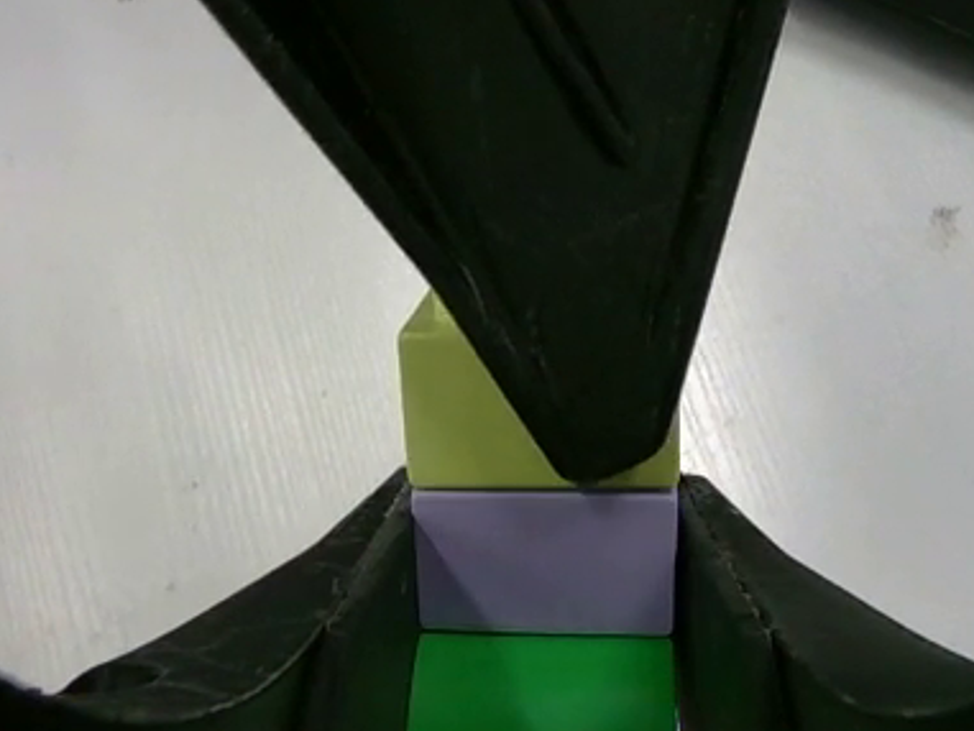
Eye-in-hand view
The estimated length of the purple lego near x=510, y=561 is 31 millimetres.
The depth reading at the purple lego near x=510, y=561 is 123 millimetres.
